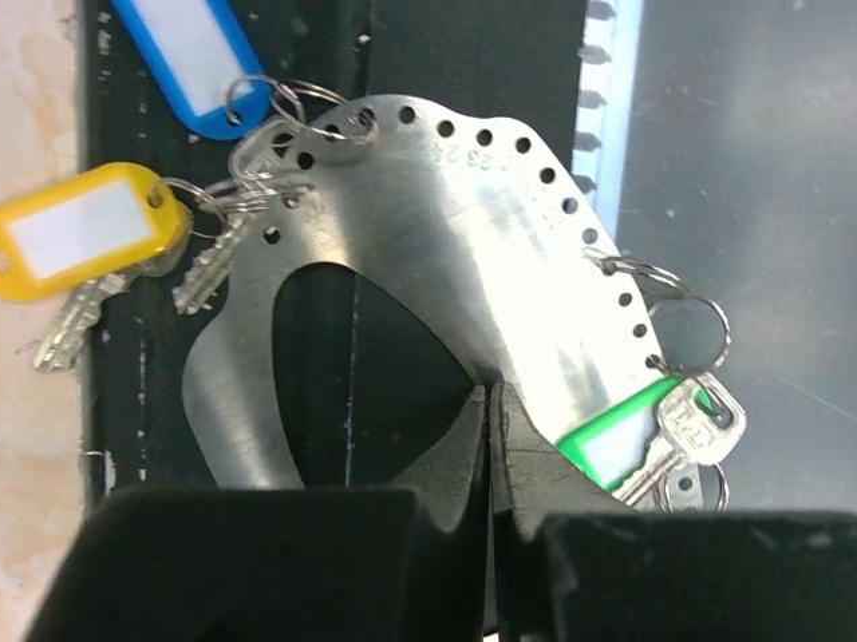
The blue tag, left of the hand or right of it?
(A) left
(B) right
(A) left
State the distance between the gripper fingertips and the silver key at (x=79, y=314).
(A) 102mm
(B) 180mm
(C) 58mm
(A) 102mm
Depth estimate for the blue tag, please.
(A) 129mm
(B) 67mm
(A) 129mm
